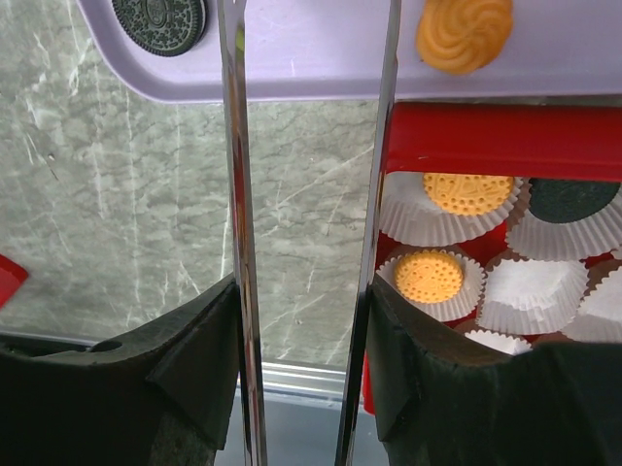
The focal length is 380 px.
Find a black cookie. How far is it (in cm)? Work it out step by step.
Position in the image: (167, 28)
Opposite edges: (122, 28), (206, 28)
Apparent size = 206 - 122 = 84 px
Physical size: about 4.4 cm
Distance = focal length * physical size / apparent size = 380 * 4.4 / 84 = 19.9 cm
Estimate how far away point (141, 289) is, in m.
0.381
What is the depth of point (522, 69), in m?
0.182
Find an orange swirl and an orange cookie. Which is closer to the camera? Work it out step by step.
Orange swirl: at (463, 34), depth: about 16.8 cm
Orange cookie: at (429, 276), depth: about 27.1 cm
Compare the depths: 16.8 < 27.1
Closer to the camera: orange swirl
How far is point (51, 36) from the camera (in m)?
0.220
